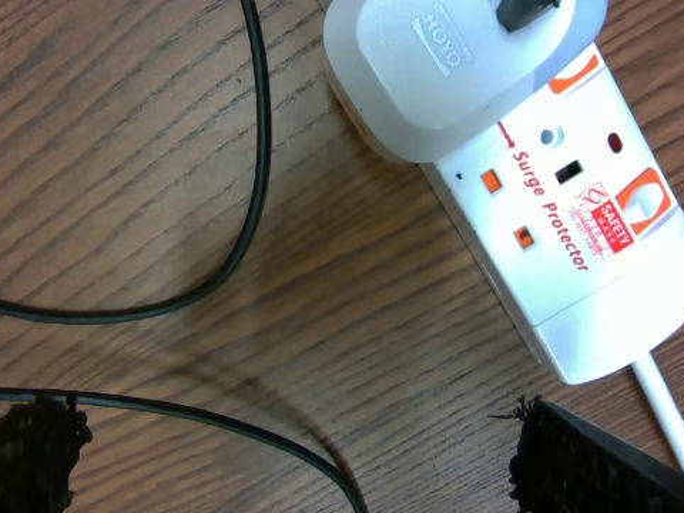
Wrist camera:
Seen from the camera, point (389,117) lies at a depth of twelve centimetres.
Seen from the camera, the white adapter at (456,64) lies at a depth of eleven centimetres.
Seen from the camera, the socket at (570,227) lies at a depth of sixteen centimetres.
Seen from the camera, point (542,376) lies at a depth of twenty centimetres.
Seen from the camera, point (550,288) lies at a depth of sixteen centimetres.
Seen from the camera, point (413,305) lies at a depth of nineteen centimetres.
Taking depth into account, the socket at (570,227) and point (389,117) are eight centimetres apart.
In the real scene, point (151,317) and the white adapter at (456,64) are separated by fourteen centimetres, point to point.
